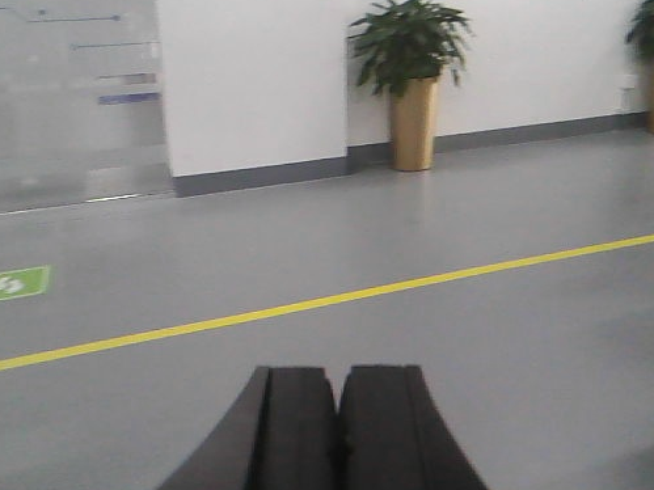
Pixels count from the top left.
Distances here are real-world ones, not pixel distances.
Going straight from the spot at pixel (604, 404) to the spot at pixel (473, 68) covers 2.87 m.
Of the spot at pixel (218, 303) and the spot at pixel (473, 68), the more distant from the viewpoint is the spot at pixel (473, 68).
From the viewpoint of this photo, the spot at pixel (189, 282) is 2.43 m away.
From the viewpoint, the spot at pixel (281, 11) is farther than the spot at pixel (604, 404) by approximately 1.84 m.
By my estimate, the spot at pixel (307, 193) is 3.47 m from the camera.
